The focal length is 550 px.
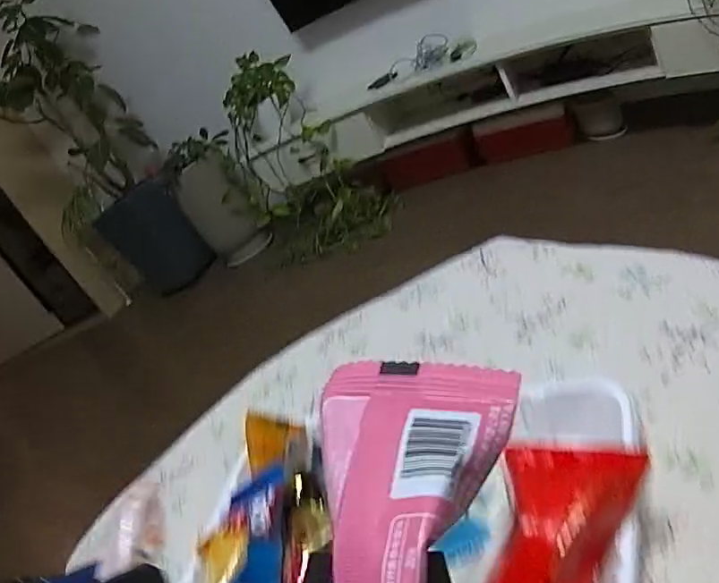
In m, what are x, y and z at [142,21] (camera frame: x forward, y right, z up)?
(2.099, -0.932, 1.260)

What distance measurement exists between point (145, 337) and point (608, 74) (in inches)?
83.81

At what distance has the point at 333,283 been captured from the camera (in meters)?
1.781

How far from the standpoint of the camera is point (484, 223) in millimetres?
1617

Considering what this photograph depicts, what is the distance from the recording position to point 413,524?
0.097 m

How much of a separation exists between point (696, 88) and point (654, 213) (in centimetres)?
81.1

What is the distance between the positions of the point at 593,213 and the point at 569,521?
135.3 centimetres

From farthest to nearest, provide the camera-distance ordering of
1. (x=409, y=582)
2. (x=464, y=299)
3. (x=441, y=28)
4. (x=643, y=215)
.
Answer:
(x=441, y=28) → (x=643, y=215) → (x=464, y=299) → (x=409, y=582)

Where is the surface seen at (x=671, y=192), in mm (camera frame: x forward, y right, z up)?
(1316, 830, 317)

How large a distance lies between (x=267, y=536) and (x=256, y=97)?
6.390ft

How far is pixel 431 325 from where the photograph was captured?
1.522 ft

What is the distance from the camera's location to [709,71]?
4.337 ft

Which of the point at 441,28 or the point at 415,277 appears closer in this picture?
the point at 415,277

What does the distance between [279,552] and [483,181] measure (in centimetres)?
175.4

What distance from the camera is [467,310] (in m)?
0.456

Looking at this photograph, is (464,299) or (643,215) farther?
(643,215)

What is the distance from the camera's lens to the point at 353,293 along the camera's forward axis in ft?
5.420

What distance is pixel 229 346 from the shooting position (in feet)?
5.946

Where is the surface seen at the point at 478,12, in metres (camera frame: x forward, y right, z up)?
(1.804, 0.411, 1.057)

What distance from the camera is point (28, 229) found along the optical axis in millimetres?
2759

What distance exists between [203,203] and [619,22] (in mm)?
1686

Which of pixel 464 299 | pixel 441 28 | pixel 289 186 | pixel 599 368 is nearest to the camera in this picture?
pixel 599 368
